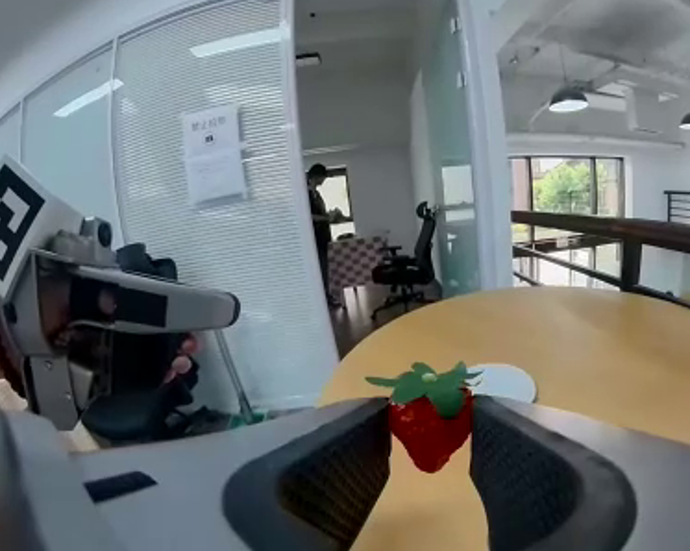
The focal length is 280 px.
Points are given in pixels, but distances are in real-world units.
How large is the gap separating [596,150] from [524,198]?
1.983 metres

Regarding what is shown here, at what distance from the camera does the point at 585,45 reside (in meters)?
2.280

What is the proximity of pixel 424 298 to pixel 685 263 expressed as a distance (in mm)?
5254

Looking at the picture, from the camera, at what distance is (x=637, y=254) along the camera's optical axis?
592 millimetres

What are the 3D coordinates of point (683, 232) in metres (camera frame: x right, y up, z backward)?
(0.881, 0.111, -0.383)

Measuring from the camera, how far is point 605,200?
4.088 meters

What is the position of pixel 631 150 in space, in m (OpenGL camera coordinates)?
(5.813, 2.713, -3.484)

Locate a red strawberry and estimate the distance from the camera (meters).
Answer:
(430, 422), 0.092 meters

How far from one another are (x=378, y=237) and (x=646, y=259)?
16.618 feet

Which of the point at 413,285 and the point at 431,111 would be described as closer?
the point at 431,111

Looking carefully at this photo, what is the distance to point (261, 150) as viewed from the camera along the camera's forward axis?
1.362 m

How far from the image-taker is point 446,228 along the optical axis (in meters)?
1.963

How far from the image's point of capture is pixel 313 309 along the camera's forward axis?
1539 mm

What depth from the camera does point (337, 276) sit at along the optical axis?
3176 millimetres

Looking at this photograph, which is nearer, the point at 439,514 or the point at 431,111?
the point at 439,514

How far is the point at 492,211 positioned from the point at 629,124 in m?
3.526

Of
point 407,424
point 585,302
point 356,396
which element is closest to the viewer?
point 407,424

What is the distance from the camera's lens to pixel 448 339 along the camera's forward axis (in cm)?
67.0
